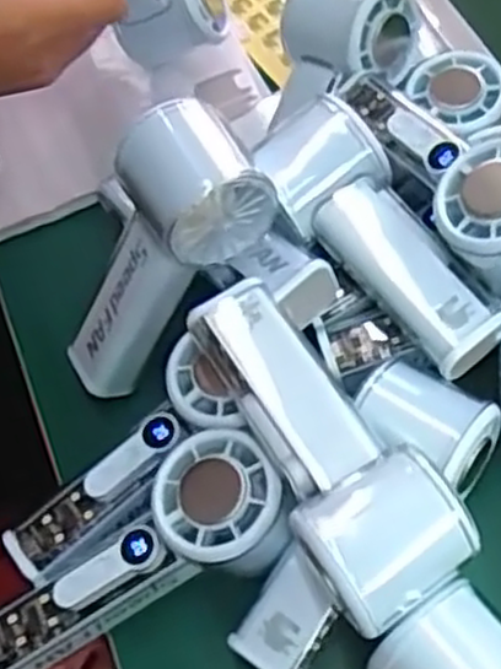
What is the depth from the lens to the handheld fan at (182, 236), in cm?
44.0
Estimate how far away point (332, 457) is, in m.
0.363
